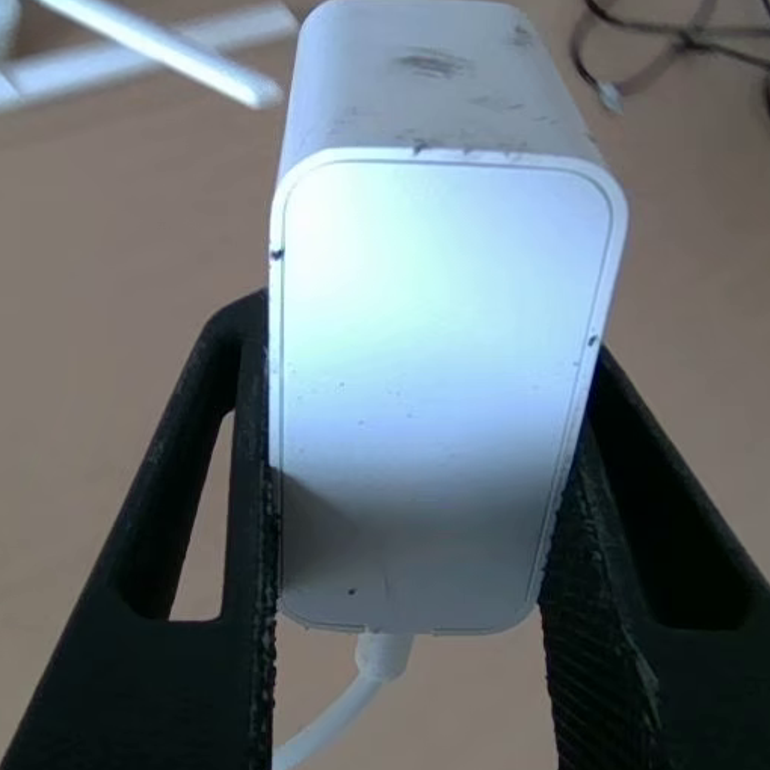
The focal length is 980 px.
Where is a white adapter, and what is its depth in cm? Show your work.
Pixel: (447, 216)
Edges: (271, 309), (604, 325)
Span in pixels = sqrt((604 - 271)**2 + (325 - 309)**2) = 333 px
True span ~ 3.2 cm
Depth = focal length * true span / span in pixels = 980 * 3.2 / 333 = 9.4 cm
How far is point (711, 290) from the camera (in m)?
0.561
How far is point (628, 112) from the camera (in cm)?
62.2
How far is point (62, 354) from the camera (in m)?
0.391
